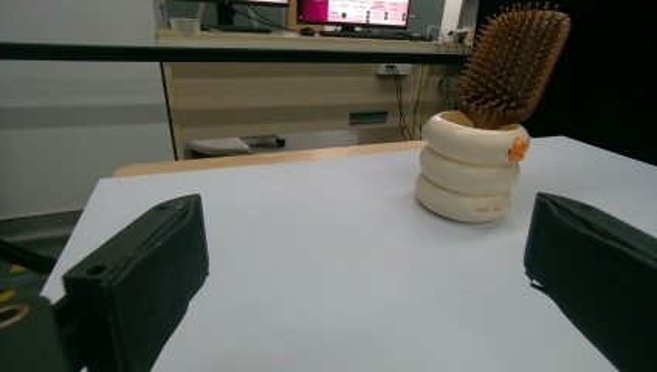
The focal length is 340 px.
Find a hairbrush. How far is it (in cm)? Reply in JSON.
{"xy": [522, 34], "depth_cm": 33.7}
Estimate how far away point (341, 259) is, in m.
0.287
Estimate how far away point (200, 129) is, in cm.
142.1
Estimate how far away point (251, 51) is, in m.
1.061
